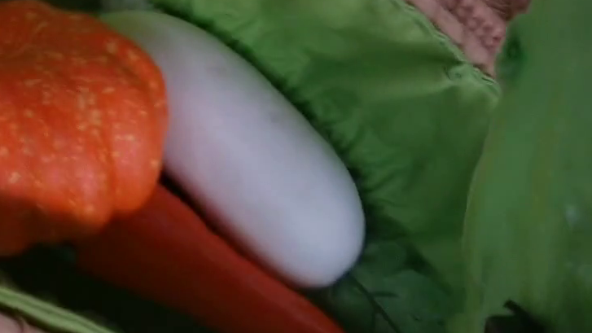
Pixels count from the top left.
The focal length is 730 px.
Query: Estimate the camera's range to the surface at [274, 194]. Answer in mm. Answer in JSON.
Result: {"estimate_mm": 267}
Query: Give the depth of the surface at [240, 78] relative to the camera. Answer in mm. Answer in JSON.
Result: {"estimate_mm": 271}
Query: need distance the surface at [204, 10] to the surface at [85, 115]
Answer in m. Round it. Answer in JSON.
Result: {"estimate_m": 0.10}
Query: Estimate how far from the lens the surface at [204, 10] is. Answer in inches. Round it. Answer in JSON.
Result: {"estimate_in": 12}
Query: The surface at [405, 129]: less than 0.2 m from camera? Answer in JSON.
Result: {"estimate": false}
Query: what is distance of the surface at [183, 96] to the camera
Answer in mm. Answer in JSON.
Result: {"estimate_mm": 253}
